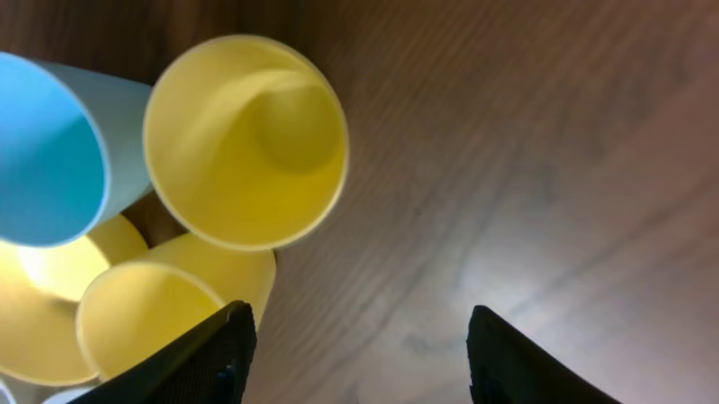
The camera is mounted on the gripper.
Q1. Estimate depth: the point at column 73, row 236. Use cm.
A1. 14.3 cm

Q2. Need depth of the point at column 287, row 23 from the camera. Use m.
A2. 0.191 m

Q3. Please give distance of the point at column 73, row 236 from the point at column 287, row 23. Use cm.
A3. 14.0 cm

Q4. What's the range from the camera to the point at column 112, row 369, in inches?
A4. 6.6 in

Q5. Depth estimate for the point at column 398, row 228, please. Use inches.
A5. 8.6 in

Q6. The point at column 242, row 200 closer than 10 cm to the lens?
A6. No

